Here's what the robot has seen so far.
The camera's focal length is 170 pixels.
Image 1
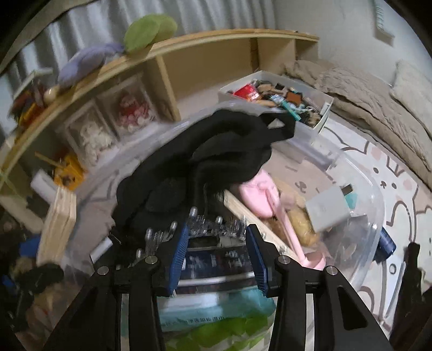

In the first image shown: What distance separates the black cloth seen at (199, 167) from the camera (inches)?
6.5
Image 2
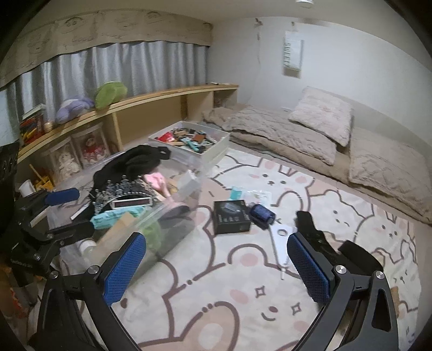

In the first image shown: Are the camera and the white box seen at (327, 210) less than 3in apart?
No
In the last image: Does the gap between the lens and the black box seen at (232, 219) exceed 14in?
Yes
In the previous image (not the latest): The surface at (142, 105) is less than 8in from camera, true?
No
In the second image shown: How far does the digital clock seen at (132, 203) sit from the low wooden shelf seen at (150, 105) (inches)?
34.9
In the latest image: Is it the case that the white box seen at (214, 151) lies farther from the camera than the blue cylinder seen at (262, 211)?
Yes
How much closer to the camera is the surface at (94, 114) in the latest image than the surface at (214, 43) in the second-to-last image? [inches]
3.9
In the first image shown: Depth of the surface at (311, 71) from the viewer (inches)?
21.8
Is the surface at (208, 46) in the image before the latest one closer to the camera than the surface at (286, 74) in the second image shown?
Yes
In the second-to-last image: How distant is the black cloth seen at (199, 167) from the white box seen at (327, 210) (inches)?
6.0
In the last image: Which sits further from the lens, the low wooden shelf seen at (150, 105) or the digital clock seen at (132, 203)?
low wooden shelf
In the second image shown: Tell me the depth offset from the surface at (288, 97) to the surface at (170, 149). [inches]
-22.9
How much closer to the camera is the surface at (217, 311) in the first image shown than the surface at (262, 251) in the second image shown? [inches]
12.2
